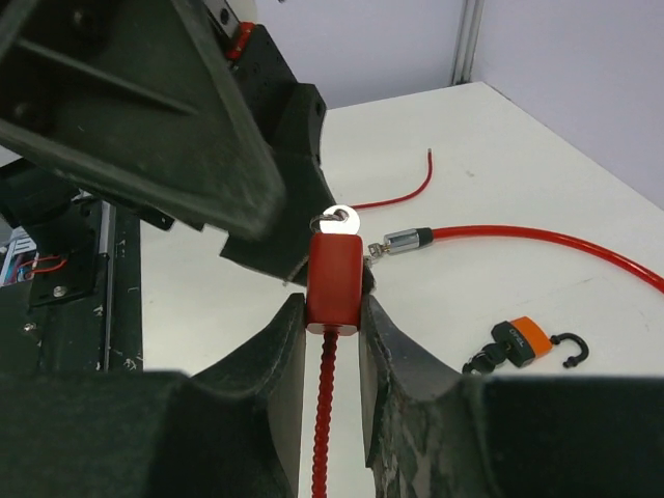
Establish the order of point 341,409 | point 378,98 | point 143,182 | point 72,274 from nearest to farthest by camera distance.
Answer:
point 143,182, point 341,409, point 72,274, point 378,98

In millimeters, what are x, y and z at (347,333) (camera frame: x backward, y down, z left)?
(-137, 27, -4)

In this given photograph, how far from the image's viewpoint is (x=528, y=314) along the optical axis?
1.470 feet

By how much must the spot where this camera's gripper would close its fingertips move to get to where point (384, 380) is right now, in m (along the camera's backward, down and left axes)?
(0.070, 0.006, -0.010)

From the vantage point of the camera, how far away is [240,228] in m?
0.084

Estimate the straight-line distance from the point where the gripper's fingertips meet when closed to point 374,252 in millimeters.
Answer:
363

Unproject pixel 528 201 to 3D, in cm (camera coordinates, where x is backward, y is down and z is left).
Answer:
(-58.2, -7.5, -27.8)

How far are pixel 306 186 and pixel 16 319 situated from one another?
17.87 inches

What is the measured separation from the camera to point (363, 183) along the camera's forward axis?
61.9 cm

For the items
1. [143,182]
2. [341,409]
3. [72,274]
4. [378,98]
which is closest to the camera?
[143,182]

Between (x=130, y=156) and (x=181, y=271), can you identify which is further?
(x=181, y=271)

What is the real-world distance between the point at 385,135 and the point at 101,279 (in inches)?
19.50

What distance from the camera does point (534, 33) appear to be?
695 mm

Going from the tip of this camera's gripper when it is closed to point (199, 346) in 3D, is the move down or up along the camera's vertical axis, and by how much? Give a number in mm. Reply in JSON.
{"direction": "down", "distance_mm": 80}

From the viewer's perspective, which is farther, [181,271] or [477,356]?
[181,271]

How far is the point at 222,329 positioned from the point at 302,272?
0.302 meters

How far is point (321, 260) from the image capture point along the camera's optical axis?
0.429 ft

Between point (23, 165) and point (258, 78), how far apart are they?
388 millimetres

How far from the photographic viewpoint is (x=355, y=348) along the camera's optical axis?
0.425 m

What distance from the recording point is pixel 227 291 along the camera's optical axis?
0.482 meters

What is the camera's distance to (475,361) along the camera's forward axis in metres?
0.395

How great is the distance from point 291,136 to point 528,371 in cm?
34.4

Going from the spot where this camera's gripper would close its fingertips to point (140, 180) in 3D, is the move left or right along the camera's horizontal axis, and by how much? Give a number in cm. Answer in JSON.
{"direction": "left", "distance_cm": 4.4}

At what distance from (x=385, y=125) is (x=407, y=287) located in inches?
14.90

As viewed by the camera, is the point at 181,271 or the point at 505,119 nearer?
the point at 181,271

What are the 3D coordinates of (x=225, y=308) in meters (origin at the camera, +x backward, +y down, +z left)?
(-0.463, 0.063, 0.125)

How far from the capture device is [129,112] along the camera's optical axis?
3.83 inches
